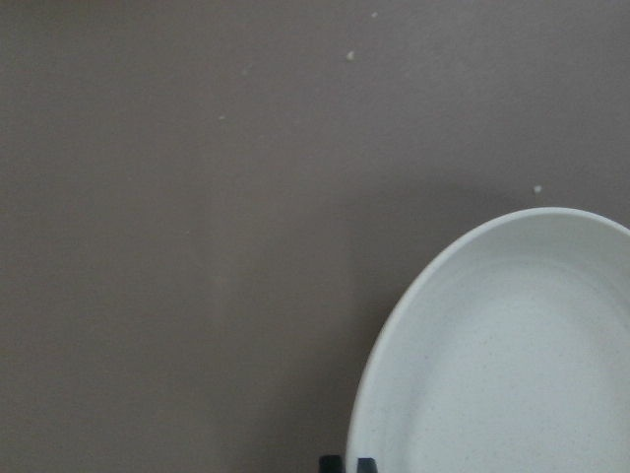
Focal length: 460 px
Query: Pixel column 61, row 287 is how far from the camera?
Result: around 18.8 centimeters
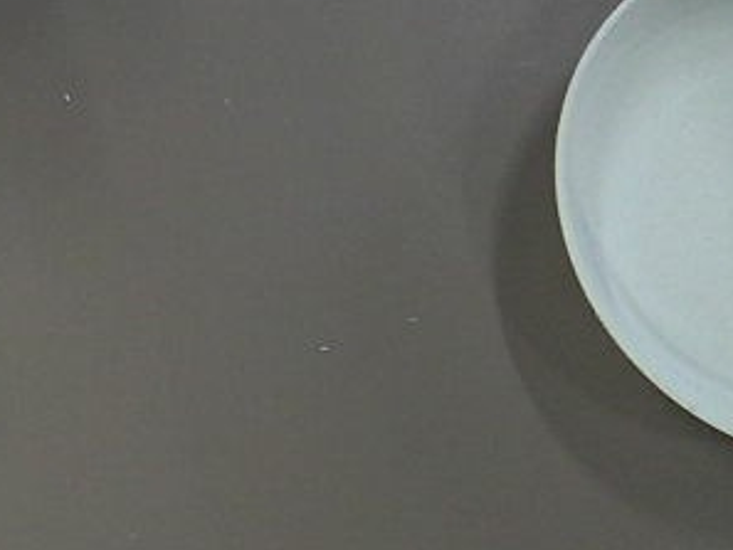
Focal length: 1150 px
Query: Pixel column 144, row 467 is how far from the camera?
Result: around 40.0 centimeters
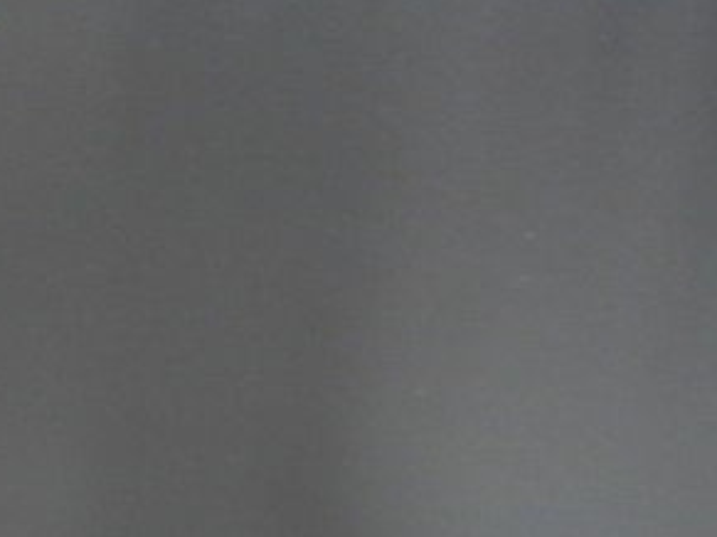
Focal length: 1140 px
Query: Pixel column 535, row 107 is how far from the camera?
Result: around 32.5 centimeters
